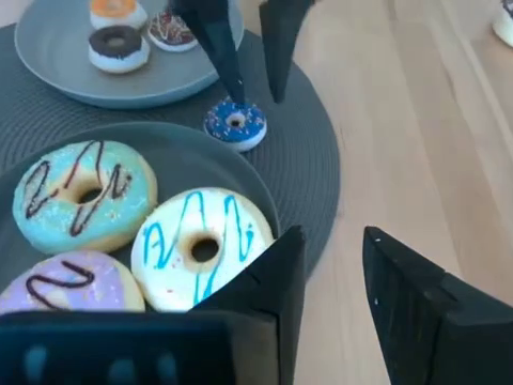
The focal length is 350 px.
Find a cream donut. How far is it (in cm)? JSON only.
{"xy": [204, 234], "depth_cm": 21.1}
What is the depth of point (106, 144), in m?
0.233
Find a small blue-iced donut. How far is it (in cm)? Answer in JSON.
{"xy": [235, 124], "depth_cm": 27.7}
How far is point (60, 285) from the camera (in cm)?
17.5
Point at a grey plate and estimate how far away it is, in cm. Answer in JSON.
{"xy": [52, 32], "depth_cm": 31.6}
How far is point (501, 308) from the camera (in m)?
0.061
